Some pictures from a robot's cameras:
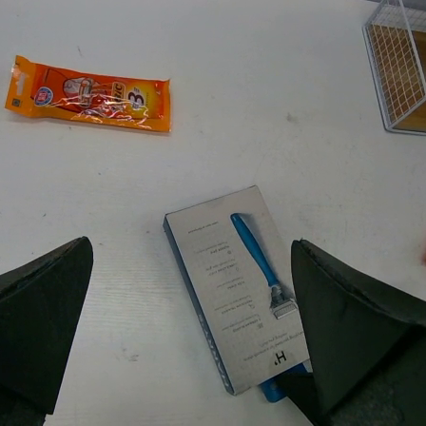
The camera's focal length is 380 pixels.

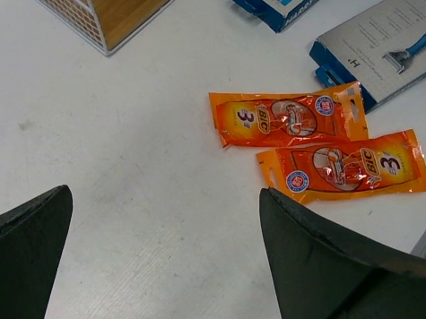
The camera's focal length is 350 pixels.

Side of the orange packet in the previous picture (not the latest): left.
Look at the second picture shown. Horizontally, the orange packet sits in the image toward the right.
